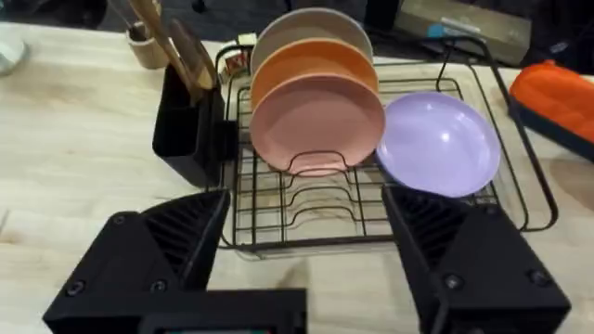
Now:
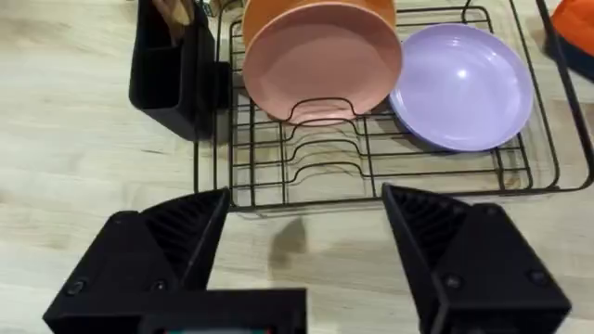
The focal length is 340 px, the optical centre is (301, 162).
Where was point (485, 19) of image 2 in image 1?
[456, 89]
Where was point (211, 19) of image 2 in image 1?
[222, 85]
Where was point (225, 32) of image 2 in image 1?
[233, 96]
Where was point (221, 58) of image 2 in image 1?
[229, 118]
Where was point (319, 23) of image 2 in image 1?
[315, 89]
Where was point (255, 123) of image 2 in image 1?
[258, 173]
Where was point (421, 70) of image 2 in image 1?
[403, 129]
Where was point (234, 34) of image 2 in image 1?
[241, 98]
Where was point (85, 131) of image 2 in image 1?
[103, 179]
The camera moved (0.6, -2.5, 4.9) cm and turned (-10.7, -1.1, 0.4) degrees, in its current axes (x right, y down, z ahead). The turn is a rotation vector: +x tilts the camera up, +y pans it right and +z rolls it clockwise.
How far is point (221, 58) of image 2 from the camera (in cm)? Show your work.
In image 1: (229, 118)
Lens distortion: small
Without the rotation = (229, 118) rotated by (10.7, 1.1, -0.4) degrees = (232, 52)
Disparity in x = 232 - 221 = 11 px
Pixels from centre = 232 - 301 = -69 px
Depth = (focal length × move right - pixels from centre × move ahead) / disparity = (340 × 0.6 - (-69) × 4.9) / 11 = (204 - (-338.1)) / 11 = 542.1 / 11 = 49.3 cm
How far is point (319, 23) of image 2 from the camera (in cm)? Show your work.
In image 1: (315, 89)
Lens distortion: small
Without the rotation = (315, 89) rotated by (10.7, 1.1, -0.4) degrees = (322, 19)
Disparity in y = 19 - 23 = -4 px, too small to triangulate
Depth by eye ≈ 34.2 cm
